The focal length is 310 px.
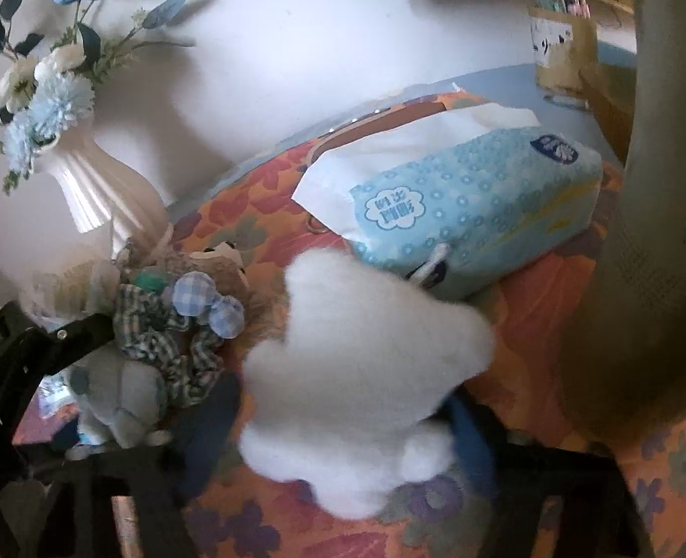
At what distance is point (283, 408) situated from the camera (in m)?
0.09

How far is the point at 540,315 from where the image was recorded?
12.2 cm

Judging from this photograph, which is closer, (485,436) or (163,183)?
(485,436)

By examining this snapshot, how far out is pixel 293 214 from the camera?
0.23 meters

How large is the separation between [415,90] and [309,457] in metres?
0.41

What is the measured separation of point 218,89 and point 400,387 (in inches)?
14.11

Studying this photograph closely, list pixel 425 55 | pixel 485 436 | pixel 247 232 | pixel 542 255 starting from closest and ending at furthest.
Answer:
pixel 485 436, pixel 542 255, pixel 247 232, pixel 425 55

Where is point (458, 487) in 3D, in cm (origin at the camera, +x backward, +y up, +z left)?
(-9.1, -7.9, -4.5)

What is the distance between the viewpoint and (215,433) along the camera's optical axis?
82mm

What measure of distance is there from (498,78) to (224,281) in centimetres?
43.0

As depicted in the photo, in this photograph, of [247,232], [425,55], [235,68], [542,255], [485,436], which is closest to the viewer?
[485,436]

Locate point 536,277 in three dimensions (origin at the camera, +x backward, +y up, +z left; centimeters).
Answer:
(-13.4, 0.2, -9.9)

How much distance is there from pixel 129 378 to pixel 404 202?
153mm

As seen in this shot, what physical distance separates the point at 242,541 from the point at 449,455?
0.10 meters

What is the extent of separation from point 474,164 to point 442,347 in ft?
0.25

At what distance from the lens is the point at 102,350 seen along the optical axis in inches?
4.88

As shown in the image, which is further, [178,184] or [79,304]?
[178,184]

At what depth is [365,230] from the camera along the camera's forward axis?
0.354ft

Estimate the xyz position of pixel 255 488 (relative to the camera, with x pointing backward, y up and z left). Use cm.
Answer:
(-11.5, -9.8, 4.0)

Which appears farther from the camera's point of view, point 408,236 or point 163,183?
point 163,183

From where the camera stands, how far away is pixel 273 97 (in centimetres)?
31.6

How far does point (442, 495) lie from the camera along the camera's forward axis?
91 millimetres

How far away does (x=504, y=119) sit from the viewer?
133 mm
